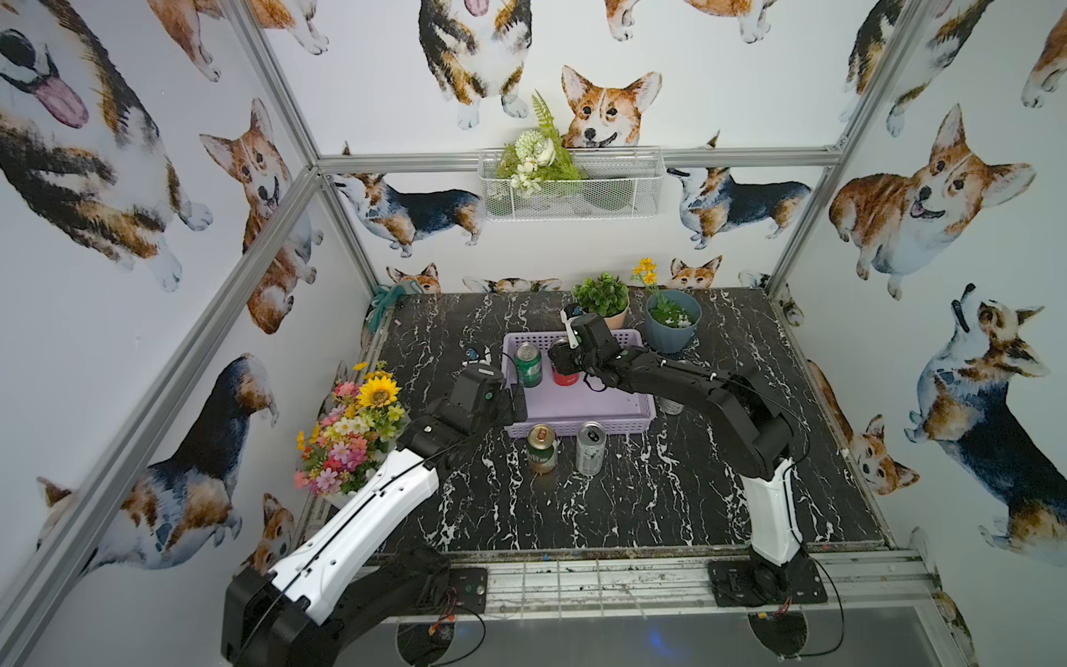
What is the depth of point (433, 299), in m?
1.240
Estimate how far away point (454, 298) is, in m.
1.242
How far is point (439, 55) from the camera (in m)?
0.802
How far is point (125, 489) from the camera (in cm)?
48.6
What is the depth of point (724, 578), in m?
0.757
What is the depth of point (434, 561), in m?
0.664
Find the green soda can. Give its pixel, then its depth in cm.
(528, 359), 95.8 cm
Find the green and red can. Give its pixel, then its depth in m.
(541, 446), 0.824 m
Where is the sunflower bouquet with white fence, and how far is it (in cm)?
(362, 423), 77.9 cm
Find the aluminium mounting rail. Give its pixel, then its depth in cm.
(521, 587), 76.4 cm
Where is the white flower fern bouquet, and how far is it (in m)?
(536, 157), 0.796 m
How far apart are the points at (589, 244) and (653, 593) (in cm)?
81.8
